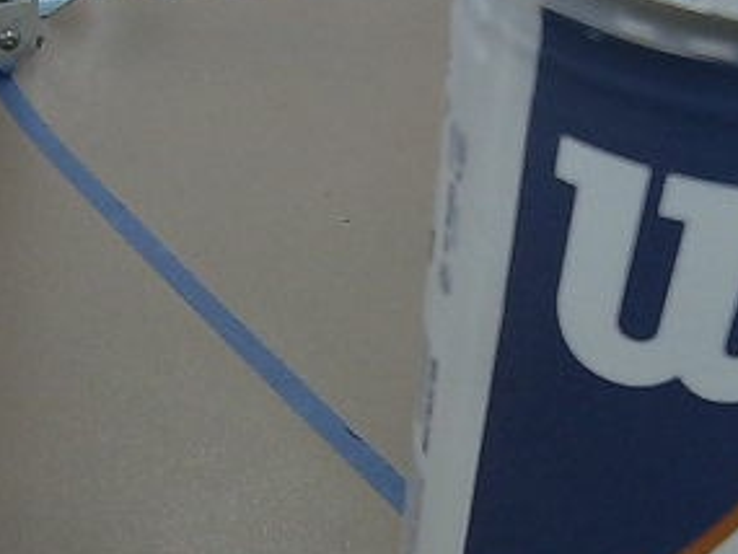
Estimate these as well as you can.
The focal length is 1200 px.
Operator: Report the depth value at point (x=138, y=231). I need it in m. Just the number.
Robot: 0.464
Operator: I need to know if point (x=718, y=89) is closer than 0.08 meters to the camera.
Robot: no
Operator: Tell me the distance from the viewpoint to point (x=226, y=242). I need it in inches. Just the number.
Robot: 18.2
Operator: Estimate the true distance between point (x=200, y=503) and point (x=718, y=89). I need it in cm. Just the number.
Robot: 25.5
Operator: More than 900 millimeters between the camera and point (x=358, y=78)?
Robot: no
